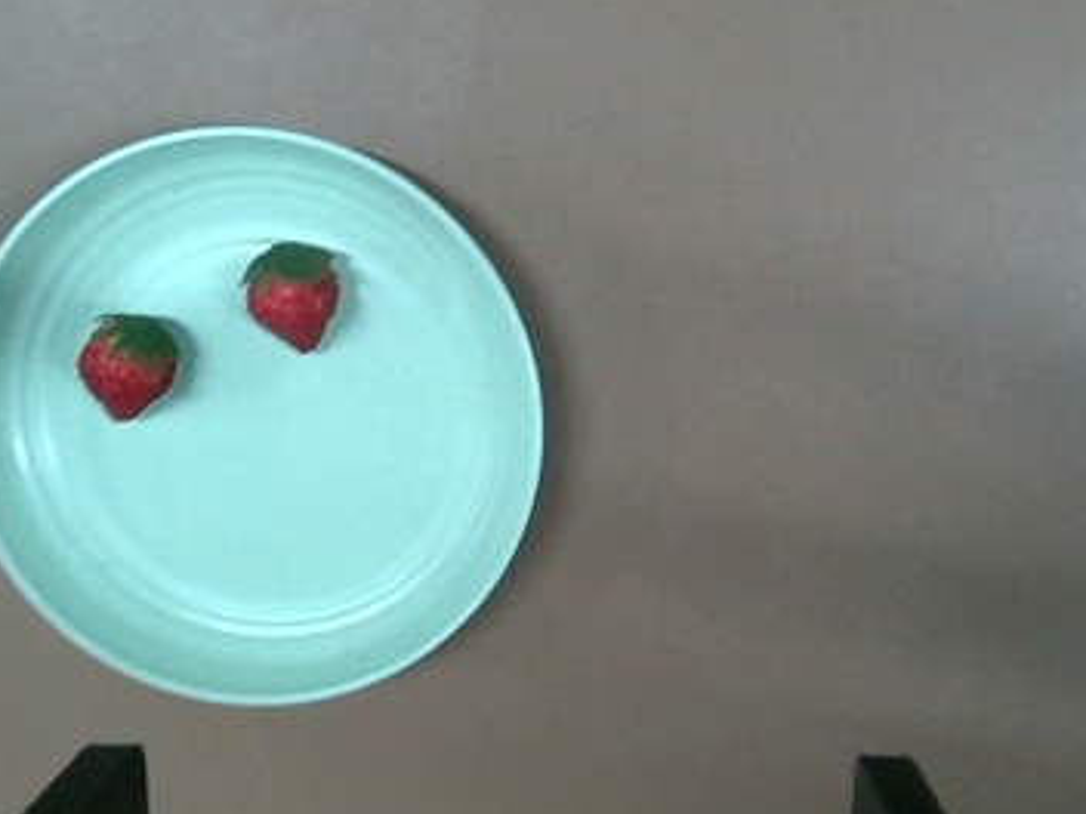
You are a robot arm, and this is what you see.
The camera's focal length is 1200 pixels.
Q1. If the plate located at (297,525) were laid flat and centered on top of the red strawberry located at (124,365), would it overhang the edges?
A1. yes

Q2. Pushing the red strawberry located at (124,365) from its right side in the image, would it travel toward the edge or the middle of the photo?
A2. the edge

